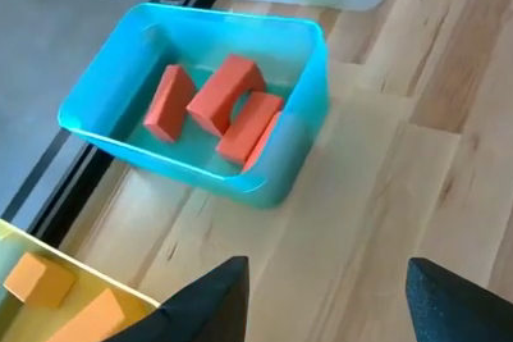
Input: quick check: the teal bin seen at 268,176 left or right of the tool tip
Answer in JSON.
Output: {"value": "left"}
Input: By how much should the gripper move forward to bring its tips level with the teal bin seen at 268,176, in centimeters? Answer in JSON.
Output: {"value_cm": 15.6}
